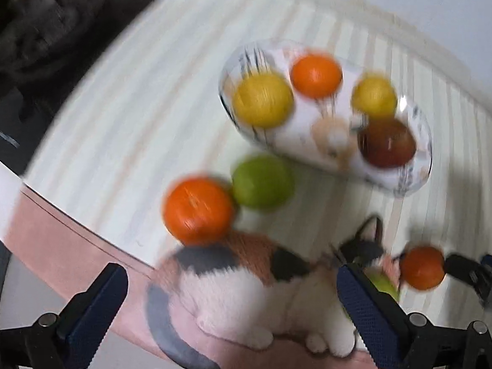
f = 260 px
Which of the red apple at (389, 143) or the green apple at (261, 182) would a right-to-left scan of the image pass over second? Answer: The green apple
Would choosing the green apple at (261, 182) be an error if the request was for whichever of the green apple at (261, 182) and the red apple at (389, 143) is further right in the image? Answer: Yes
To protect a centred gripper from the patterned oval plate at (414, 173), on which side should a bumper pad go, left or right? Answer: Right
